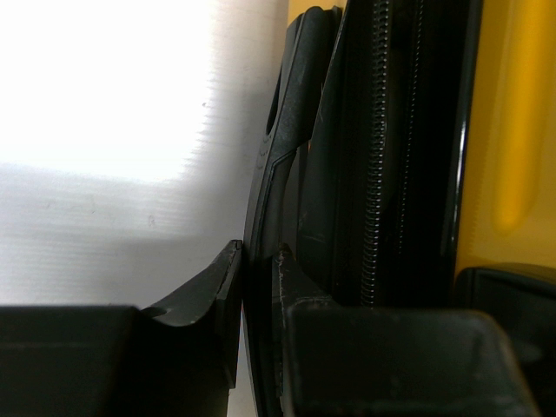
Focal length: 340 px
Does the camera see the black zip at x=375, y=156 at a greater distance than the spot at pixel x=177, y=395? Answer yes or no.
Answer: yes
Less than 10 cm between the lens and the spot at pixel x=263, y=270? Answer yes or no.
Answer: no
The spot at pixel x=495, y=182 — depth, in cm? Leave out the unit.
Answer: 9
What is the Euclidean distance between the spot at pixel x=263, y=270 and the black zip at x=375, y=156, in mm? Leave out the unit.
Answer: 58
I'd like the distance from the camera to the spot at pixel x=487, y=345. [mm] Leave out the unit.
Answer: 31
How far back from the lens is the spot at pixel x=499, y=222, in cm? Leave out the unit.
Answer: 9
